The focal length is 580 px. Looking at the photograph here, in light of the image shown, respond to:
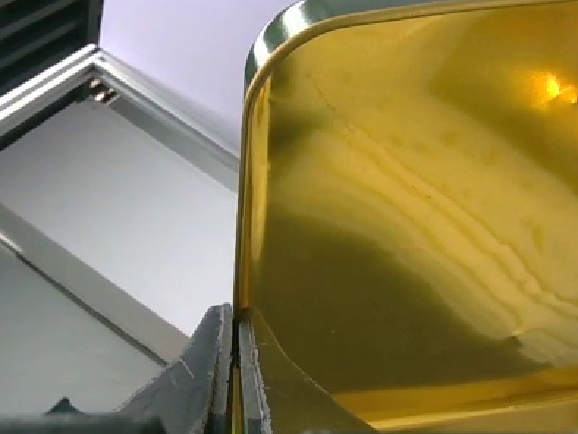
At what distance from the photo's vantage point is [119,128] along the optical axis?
9.603 ft

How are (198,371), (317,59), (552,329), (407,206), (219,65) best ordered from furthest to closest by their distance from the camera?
(219,65) → (552,329) → (407,206) → (317,59) → (198,371)

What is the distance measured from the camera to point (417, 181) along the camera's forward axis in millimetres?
167

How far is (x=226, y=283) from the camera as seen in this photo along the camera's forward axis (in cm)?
260.1

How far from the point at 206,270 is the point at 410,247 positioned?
8.102ft

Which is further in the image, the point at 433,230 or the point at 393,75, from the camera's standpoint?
the point at 433,230

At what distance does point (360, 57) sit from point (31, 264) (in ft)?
9.046

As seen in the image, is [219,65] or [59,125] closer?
[219,65]

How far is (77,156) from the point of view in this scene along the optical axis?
2720mm

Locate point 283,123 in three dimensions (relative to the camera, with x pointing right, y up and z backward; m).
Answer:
(-0.001, 0.023, -0.143)

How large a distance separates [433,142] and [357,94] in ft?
0.096

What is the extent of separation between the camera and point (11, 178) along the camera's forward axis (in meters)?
2.521

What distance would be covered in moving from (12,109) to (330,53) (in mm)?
730

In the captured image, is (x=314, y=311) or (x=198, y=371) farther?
(x=314, y=311)

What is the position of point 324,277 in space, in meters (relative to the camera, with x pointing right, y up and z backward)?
(0.010, -0.018, -0.173)

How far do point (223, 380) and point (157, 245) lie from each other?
8.420 ft

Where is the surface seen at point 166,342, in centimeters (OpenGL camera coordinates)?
(-53.1, -54.3, -244.4)

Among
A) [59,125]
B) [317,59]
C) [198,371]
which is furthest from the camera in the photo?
[59,125]

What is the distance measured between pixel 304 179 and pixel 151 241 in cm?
251.9

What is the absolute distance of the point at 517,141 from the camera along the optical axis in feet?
0.559

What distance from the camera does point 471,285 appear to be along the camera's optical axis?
0.191m

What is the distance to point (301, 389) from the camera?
0.089 meters

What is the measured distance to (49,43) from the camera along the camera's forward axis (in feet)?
8.536
